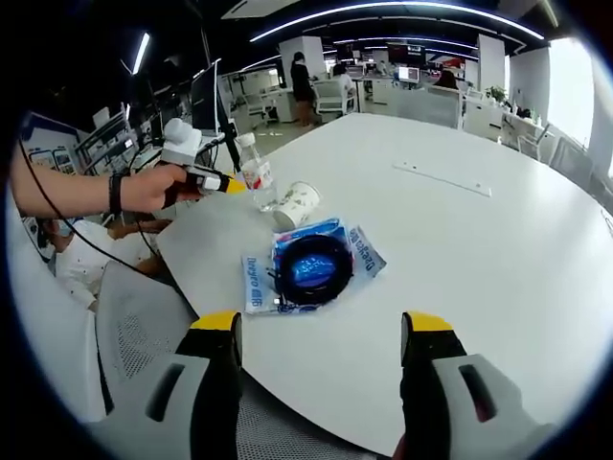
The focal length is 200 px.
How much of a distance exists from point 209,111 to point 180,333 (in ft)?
2.000

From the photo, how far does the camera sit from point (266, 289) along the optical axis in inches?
11.31

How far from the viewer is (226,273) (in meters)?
0.328

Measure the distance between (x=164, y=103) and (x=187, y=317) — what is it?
223.77 inches

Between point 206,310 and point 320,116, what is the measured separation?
12.160 feet

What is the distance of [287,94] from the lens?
3457 millimetres

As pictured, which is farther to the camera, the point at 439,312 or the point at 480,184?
the point at 480,184

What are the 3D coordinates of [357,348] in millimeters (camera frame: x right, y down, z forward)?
(52, 154, 212)

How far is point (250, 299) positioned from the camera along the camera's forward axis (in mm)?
266

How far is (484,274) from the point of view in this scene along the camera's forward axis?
24.0 centimetres

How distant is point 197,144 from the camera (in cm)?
27.7

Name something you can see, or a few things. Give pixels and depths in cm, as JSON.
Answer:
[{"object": "bottle", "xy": [257, 177], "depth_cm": 39.3}]

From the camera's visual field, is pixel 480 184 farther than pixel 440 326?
Yes

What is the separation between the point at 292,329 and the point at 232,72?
6.246 meters

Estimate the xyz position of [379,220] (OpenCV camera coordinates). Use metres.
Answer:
(0.122, -0.006, 0.372)

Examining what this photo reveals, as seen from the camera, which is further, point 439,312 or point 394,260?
point 394,260

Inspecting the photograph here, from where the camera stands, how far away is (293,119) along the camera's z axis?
3.798 m

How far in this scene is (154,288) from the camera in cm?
25.8
